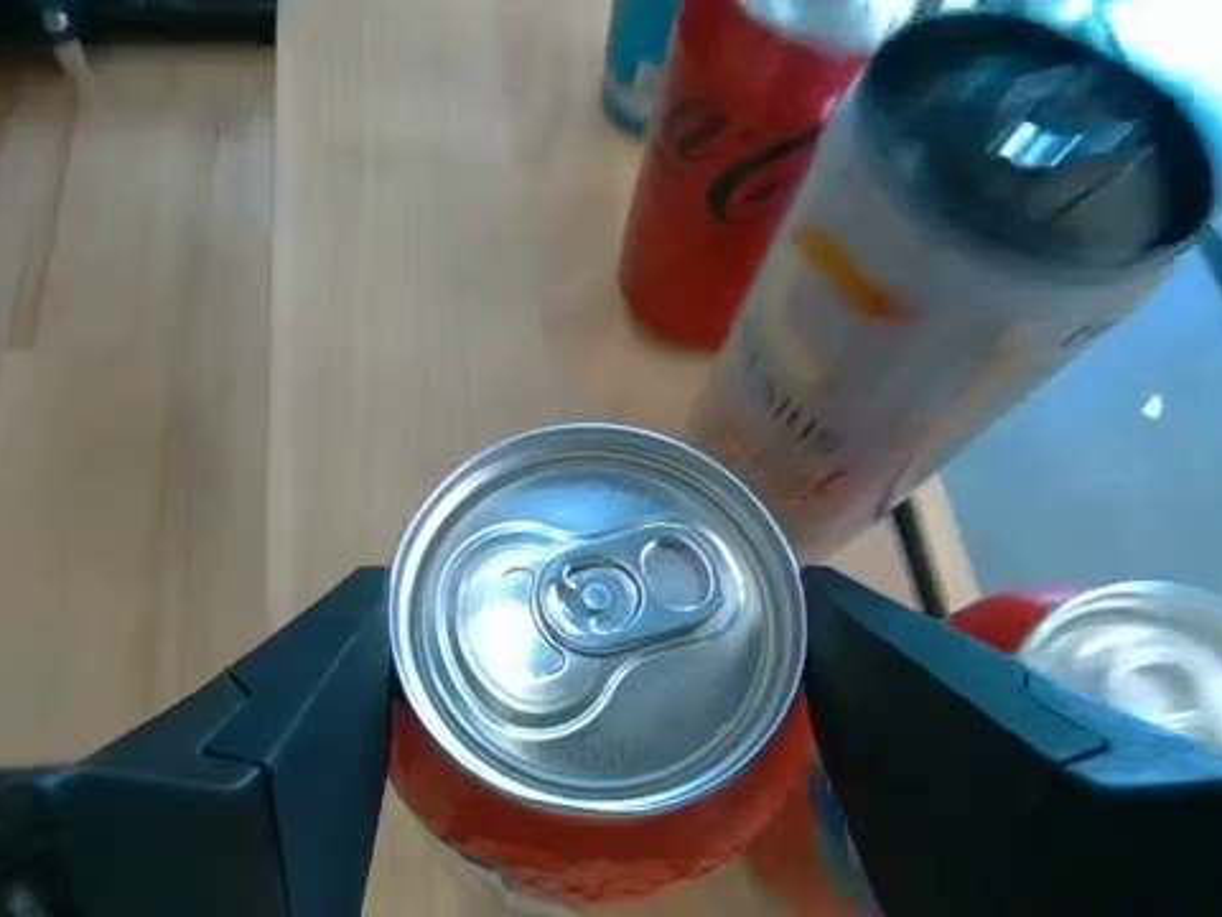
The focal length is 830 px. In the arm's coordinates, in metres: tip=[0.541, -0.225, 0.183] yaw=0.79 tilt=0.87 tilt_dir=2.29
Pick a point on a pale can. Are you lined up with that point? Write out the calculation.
Pale can: at (927, 255)
Where the gripper would land if lowered straight down: (616, 600)
Gap right in the picture ≈ 0.045 m
Gap up in the picture ≈ 0.047 m
Picture right, in the arm's axes = (cos(yaw), sin(yaw)) = (cos(0.79), sin(0.79)) = (0.704, 0.710)
Picture up, in the arm's axes = (-sin(yaw), cos(yaw)) = (-0.710, 0.704)
Move = gap right × picture right + gap up × picture up = 0.045 × (0.704, 0.710) + 0.047 × (-0.710, 0.704) = (-0.002, 0.065) m
Target = tip + move = (0.541, -0.225) + (-0.002, 0.065) = (0.539, -0.160) m
Distance to move = √((-0.002)² + 0.065²) = 0.065 m
Lined up (within 0.02 m)? 0.065 ≥ 0.02, so no
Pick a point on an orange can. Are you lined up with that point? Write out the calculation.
Orange can: at (602, 668)
Where the gripper would land if lowered straight down: (616, 600)
Gap right in the picture ≈ -0.004 m
Gap up in the picture ≈ -0.012 m
Picture right, in the arm's axes = (cos(yaw), sin(yaw)) = (cos(0.79), sin(0.79)) = (0.704, 0.710)
Picture up, in the arm's axes = (-sin(yaw), cos(yaw)) = (-0.710, 0.704)
Move = gap right × picture right + gap up × picture up = -0.004 × (0.704, 0.710) + (-0.012) × (-0.710, 0.704) = (0.006, -0.011) m
Target = tip + move = (0.541, -0.225) + (0.006, -0.011) = (0.547, -0.236) m
Distance to move = √(0.006² + (-0.011)²) = 0.013 m
Lined up (within 0.02 m)? 0.013 < 0.02, so yes
